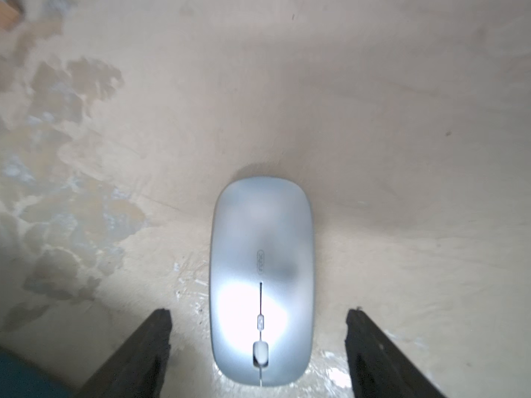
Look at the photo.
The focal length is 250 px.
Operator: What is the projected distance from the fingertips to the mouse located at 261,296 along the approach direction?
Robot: Close to 1.3 inches.
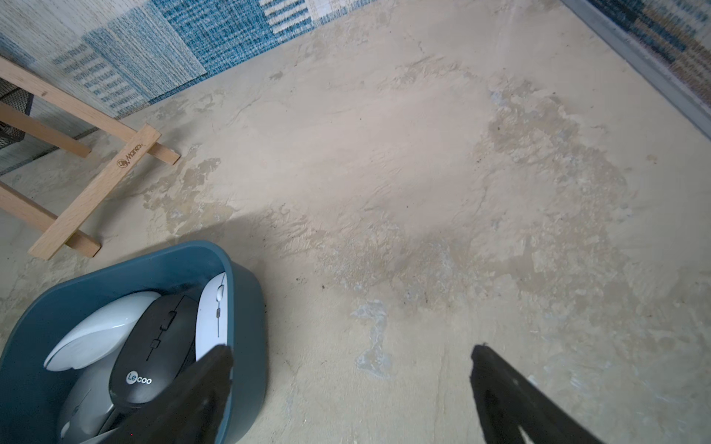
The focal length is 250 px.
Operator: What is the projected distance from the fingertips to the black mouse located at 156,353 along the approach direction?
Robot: Close to 3.4 inches.
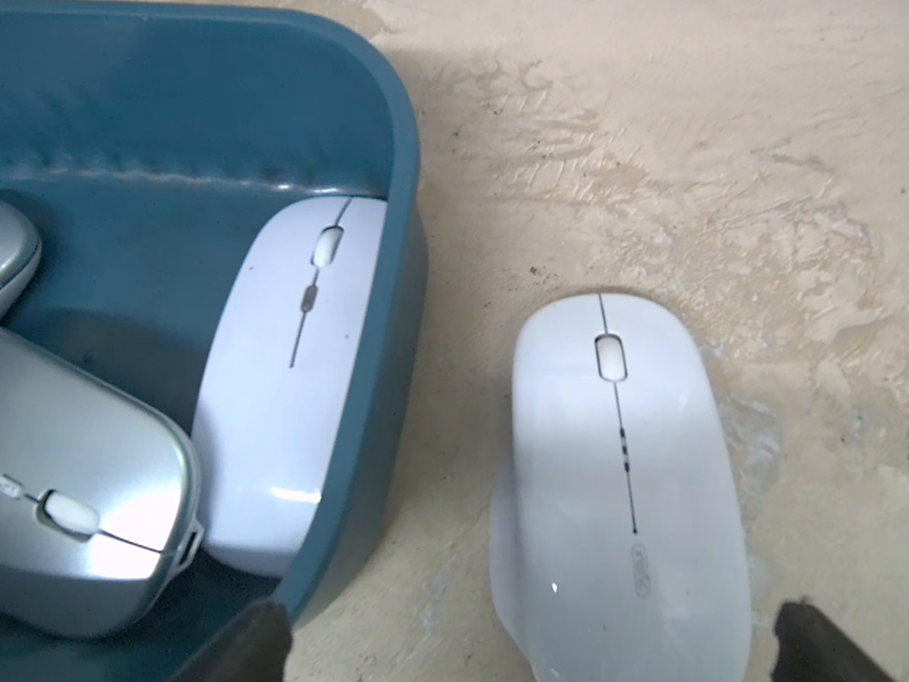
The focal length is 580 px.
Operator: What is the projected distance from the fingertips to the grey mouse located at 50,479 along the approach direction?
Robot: Close to 2.2 inches.
